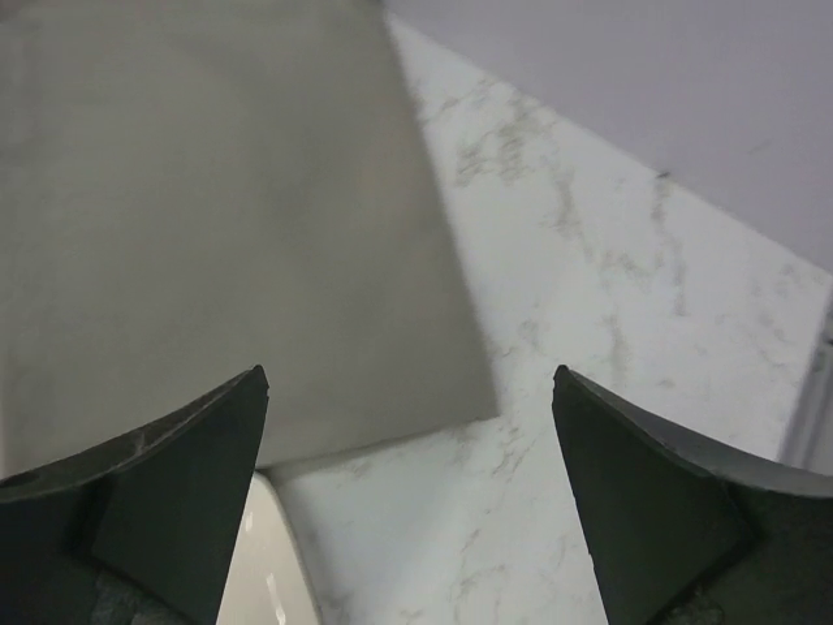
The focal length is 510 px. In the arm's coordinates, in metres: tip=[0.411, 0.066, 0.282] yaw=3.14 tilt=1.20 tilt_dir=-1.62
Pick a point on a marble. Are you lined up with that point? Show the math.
Marble: at (605, 272)
Spot straight below the gripper: (365, 451)
Gap right in the image ≈ 0.217 m
Gap up in the image ≈ 0.159 m
Image right, in the arm's axes = (cos(yaw), sin(yaw)) = (cos(3.14), sin(3.14)) = (-1.000, 0.002)
Image up, in the arm's axes = (-sin(yaw), cos(yaw)) = (-0.002, -1.000)
Move = gap right * image right + gap up * image up = 0.217 * (-1.000, 0.002) + 0.159 * (-0.002, -1.000) = (-0.217, -0.159) m
Target = tip + move = (0.411, 0.066) + (-0.217, -0.159) = (0.194, -0.093) m
Distance to move = sqrt((-0.217)^2 + (-0.159)^2) = 0.269 m
Lined up (within 0.02 m)? 0.269 >= 0.02, so no
